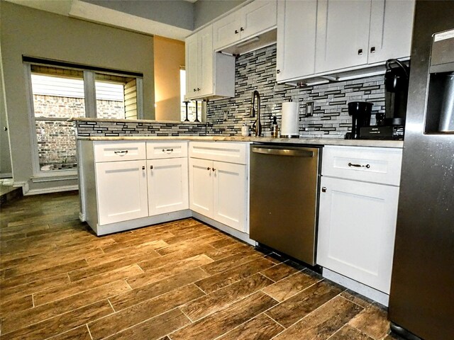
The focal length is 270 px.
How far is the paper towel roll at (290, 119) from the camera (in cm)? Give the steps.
Edge pixels: (290, 101), (289, 136)
Real size ~ 28.7 cm
Size in the image = sqrt((290 - 289)**2 + (136 - 101)**2) = 35 px
Depth = focal length * real size / size in the image = 270 * 28.7 / 35 = 221.4 cm
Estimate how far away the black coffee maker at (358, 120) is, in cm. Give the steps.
Edge pixels: (358, 101), (358, 138)
Real size ~ 24.5 cm
Size in the image = 138 - 101 = 37 px
Depth = focal length * real size / size in the image = 270 * 24.5 / 37 = 178.8 cm
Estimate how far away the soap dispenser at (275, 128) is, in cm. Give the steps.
Edge pixels: (274, 116), (274, 137)
Real size ~ 19.8 cm
Size in the image = 137 - 116 = 21 px
Depth = focal length * real size / size in the image = 270 * 19.8 / 21 = 254.6 cm
